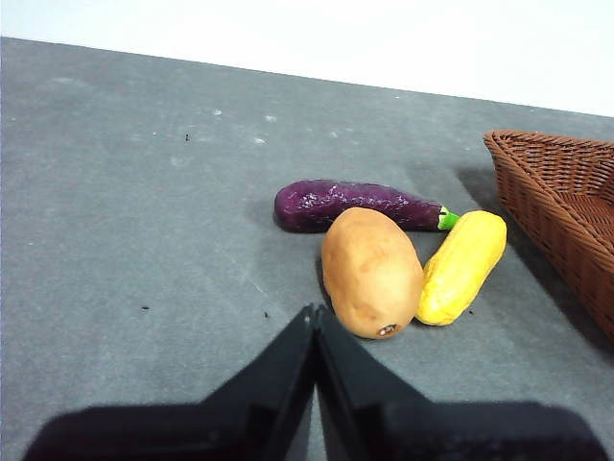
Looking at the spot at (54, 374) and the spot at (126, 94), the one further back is the spot at (126, 94).
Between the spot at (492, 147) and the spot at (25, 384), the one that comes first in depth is the spot at (25, 384).
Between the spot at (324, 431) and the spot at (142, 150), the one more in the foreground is the spot at (324, 431).
